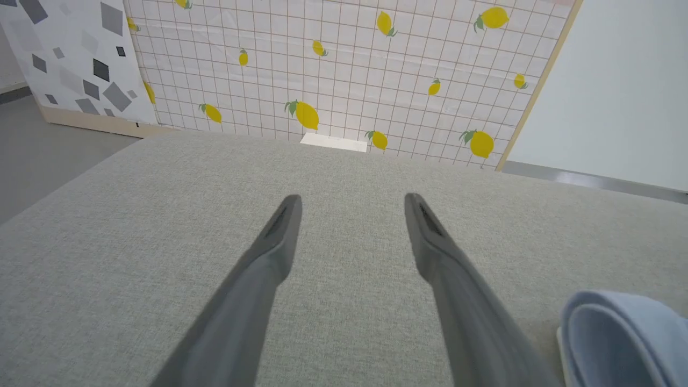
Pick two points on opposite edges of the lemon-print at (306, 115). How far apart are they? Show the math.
Real span ~ 12.0 cm
Endpoints: (290, 102), (318, 125)
Apparent span = sqrt((318 - 290)**2 + (125 - 102)**2) = 36 px
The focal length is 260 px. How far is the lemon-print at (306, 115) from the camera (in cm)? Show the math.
Distance from the camera = focal length * real span / apparent span = 260 * 12.0 / 36 = 86.7 cm
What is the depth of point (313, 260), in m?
0.217
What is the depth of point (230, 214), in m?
0.254
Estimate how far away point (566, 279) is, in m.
0.224
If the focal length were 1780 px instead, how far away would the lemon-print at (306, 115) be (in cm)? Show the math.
Distance from the camera = focal length * real span / apparent span = 1780 * 12.0 / 36 = 593.3 cm
